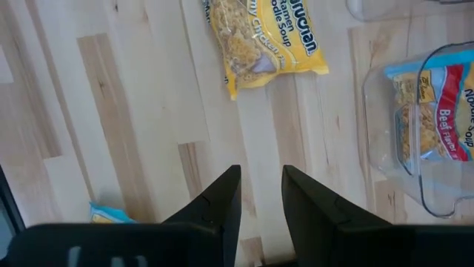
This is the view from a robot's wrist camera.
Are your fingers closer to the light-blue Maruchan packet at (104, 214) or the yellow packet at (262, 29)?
The yellow packet.
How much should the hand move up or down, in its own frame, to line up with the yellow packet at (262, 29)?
Up by 2.9 inches.
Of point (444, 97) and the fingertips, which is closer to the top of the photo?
Point (444, 97).
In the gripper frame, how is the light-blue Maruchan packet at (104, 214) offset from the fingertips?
Left by 7.4 inches; down by 5.9 inches; forward by 6.2 inches.
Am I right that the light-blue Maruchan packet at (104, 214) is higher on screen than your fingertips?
No.
